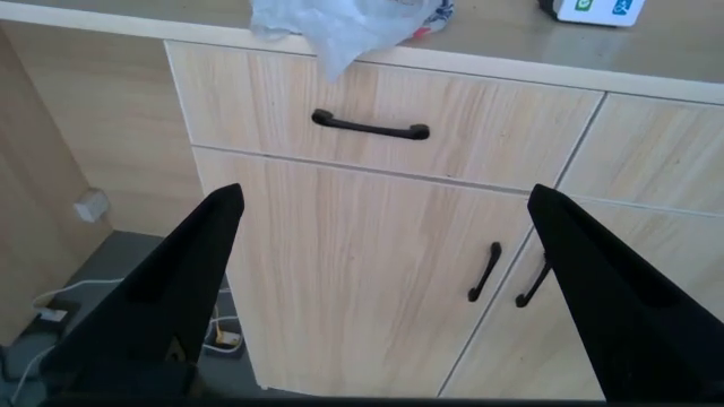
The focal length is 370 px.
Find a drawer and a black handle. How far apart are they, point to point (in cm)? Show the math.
Drawer: pixel (506, 124), depth ≈ 38.7 cm
Black handle: pixel (322, 118), depth ≈ 39.5 cm
Offset across the image ≈ 19.2 cm
Depth offset = 39.5 - 38.7 = 0.8 cm
Straight-line distance = sqrt(offset across the image^2 + depth offset^2) = sqrt(19.2^2 + 0.8^2) = 19.2 cm
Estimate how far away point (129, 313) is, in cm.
7.5
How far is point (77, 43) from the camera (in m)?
0.877
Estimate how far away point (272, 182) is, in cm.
48.2
